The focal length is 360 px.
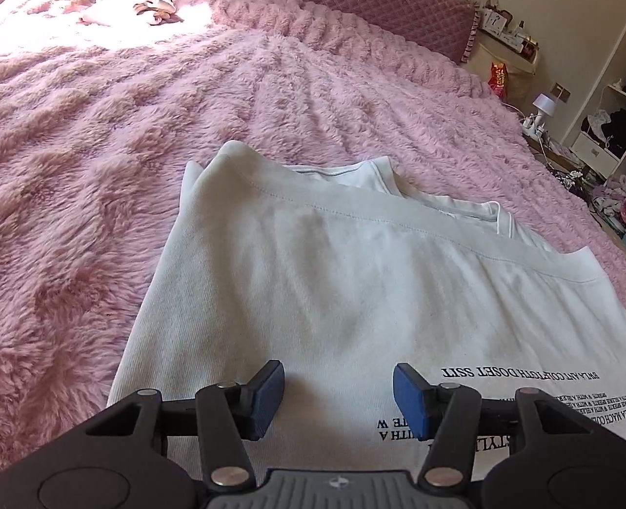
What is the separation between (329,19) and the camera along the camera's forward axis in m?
1.297

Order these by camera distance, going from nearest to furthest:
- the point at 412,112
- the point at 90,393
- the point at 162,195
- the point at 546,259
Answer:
the point at 90,393
the point at 162,195
the point at 546,259
the point at 412,112

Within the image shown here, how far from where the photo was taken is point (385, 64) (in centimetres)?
122.3

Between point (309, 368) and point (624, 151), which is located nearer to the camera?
point (309, 368)

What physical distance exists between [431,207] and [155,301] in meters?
0.300

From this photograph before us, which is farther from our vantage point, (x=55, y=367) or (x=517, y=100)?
(x=517, y=100)

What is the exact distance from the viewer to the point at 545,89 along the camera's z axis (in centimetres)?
184.0

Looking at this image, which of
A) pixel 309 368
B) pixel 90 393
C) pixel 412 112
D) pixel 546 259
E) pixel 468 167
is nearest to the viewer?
pixel 90 393

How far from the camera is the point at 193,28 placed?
2.893 ft

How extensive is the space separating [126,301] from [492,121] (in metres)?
1.232

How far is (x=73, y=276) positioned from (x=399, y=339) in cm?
17.8

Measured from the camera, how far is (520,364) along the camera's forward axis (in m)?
0.203

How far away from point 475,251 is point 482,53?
1.758 metres

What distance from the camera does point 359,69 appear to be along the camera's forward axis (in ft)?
3.484

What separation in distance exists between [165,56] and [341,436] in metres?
0.662

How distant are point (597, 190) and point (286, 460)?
8.204 feet

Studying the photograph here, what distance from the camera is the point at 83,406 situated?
0.117 meters

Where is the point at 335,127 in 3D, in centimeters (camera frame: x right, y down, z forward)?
(2.8, -16.9, 46.5)

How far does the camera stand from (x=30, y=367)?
11.7 centimetres

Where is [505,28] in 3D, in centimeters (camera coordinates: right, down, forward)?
(100.9, -126.3, 149.3)

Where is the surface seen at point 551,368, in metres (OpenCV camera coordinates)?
(0.170, 0.079, 0.210)

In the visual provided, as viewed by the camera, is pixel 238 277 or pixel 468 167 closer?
pixel 238 277

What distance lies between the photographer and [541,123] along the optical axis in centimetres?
123.5
